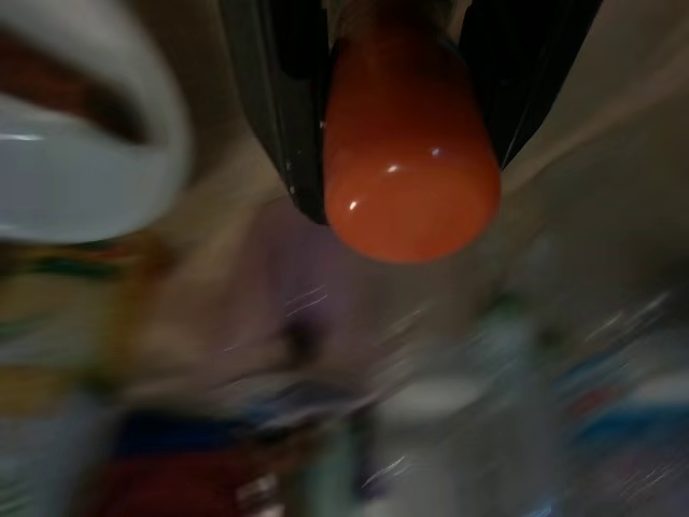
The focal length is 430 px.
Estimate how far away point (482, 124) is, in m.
0.067
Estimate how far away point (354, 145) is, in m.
0.064
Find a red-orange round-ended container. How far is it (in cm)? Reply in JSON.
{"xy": [412, 172], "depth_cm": 6.1}
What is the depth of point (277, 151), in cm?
7.3
